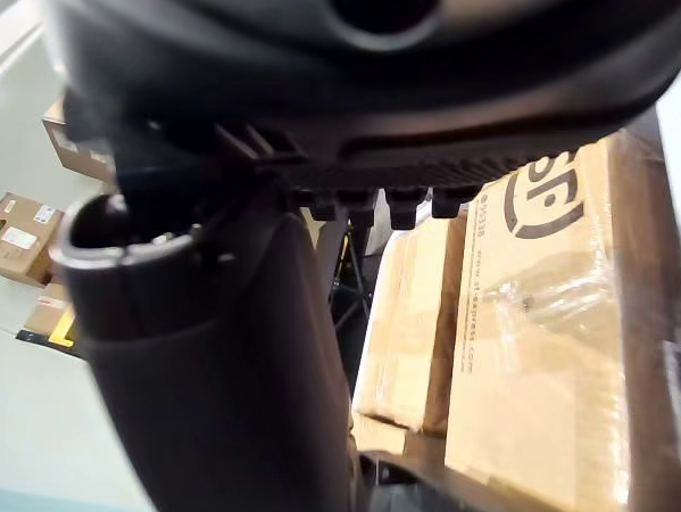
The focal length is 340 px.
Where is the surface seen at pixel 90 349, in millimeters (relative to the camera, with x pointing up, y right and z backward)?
(-13, -33, -46)

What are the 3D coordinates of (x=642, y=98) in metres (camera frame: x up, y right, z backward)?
(0.023, 0.045, -0.049)

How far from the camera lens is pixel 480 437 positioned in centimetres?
21.6

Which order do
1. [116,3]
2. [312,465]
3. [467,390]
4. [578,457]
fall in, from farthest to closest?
[467,390] > [578,457] > [312,465] > [116,3]

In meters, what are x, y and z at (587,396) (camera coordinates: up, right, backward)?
(-0.074, 0.129, -0.173)

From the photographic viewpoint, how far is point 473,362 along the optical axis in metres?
0.247

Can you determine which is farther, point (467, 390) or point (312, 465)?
point (467, 390)

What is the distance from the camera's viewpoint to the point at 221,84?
47 millimetres

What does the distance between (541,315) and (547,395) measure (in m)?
0.047

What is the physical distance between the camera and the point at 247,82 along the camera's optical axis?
4.6 centimetres

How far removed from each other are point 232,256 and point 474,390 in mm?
238

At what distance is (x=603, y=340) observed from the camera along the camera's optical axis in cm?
17.5

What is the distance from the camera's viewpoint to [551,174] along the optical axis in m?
0.233

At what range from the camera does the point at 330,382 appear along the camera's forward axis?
6.7 cm

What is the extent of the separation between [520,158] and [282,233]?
1.74 inches

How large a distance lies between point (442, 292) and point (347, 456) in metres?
0.245

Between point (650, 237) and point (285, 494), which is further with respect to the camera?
point (650, 237)

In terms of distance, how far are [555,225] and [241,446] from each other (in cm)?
23.3

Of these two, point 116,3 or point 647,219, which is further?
point 647,219

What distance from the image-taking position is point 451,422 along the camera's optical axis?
242 mm

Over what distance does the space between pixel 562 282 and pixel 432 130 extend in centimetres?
19.9

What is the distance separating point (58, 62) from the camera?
5.1 centimetres

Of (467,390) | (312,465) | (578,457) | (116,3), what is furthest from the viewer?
(467,390)
